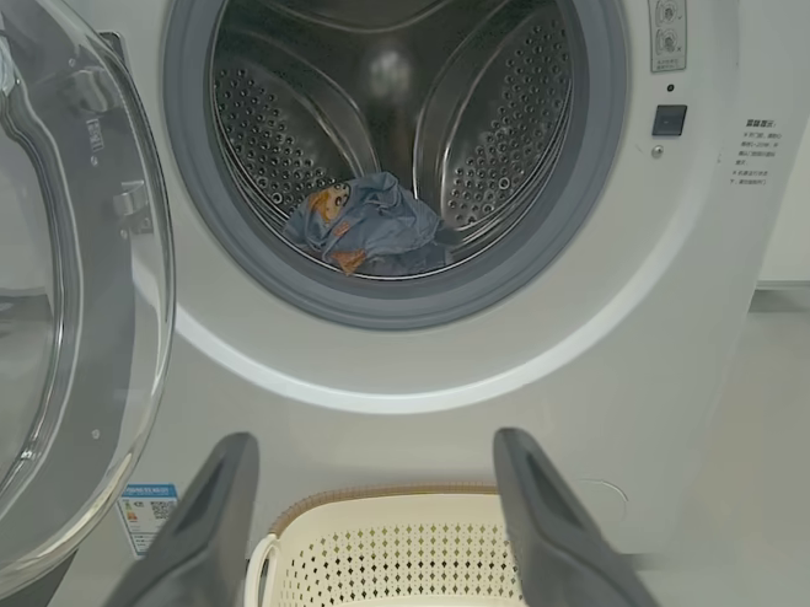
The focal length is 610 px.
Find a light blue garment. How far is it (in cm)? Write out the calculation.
Position in the image: (361, 226)
Edges: (293, 241), (437, 216)
Size in the image = sqrt((437 - 293)**2 + (241 - 216)**2) = 146 px
Actual size ~ 11.1 cm
Depth = focal length * actual size / size in the image = 610 * 11.1 / 146 = 46.4 cm
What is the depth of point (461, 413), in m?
0.54
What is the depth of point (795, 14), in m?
0.36
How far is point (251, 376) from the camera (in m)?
0.51
